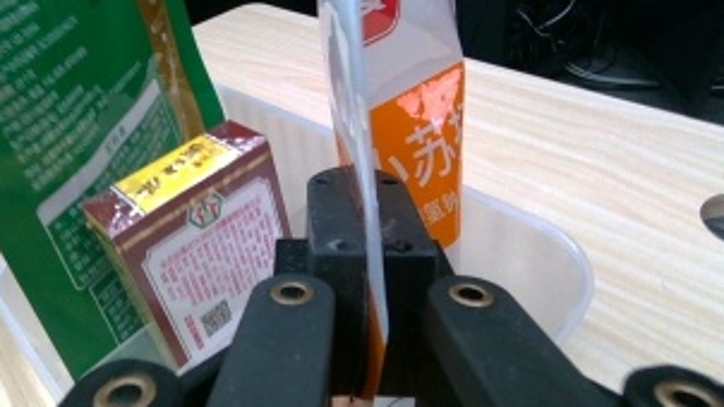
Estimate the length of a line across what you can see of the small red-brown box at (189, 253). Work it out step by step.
Actual span ≈ 5.7 cm
Edges: (131, 288), (281, 200)
Apparent span = √((281 - 131)² + (288 - 200)²) = 174 px
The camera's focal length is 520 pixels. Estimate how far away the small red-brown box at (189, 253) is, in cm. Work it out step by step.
Distance from the camera = focal length · actual span / apparent span = 520 · 5.7 / 174 = 17.0 cm
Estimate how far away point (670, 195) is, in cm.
29.6
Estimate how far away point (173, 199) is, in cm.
15.2
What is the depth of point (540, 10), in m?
1.469
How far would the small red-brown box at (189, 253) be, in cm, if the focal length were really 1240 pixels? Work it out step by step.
Distance from the camera = focal length · actual span / apparent span = 1240 · 5.7 / 174 = 40.6 cm
